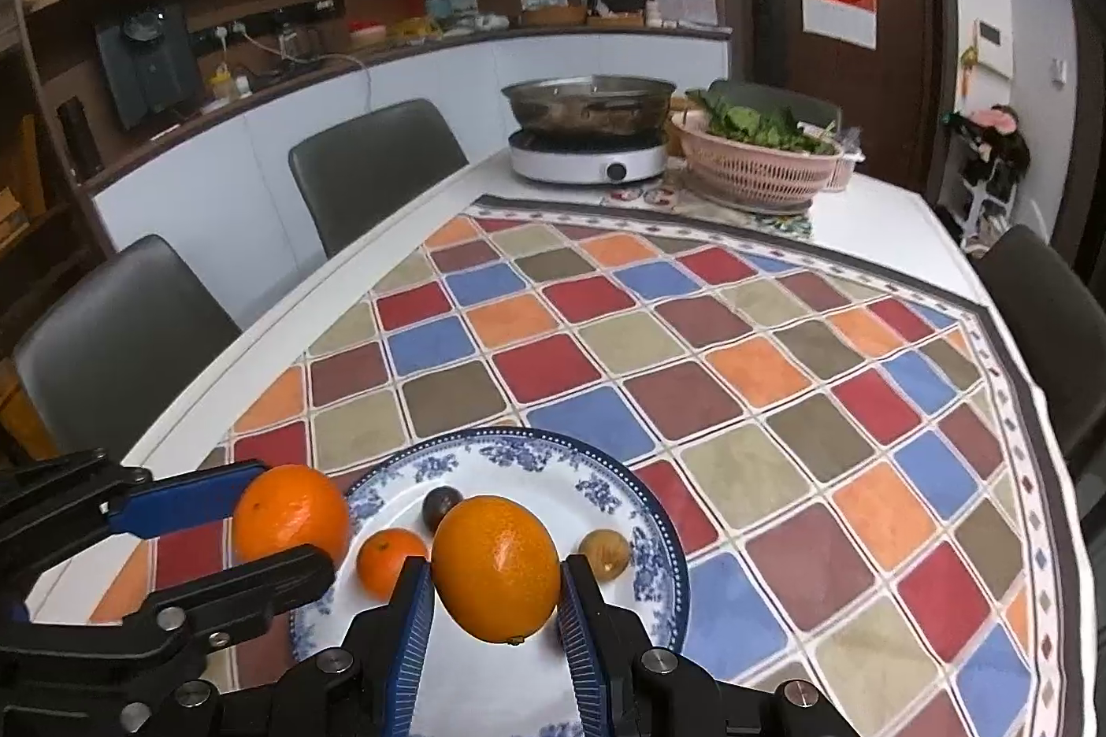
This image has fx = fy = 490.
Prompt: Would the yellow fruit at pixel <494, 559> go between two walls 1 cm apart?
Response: No.

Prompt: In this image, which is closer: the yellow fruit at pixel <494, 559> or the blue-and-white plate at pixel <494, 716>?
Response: Looks like the yellow fruit.

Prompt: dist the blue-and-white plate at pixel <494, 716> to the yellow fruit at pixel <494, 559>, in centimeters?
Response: It's about 14.6 cm.

